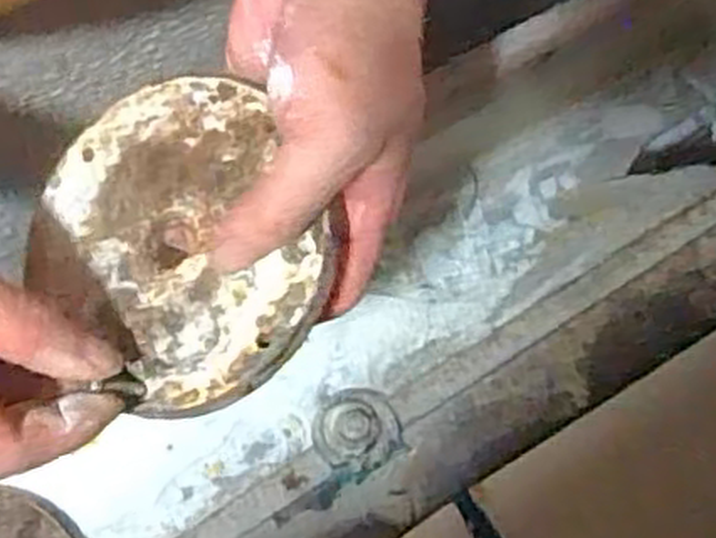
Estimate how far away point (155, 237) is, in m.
0.339
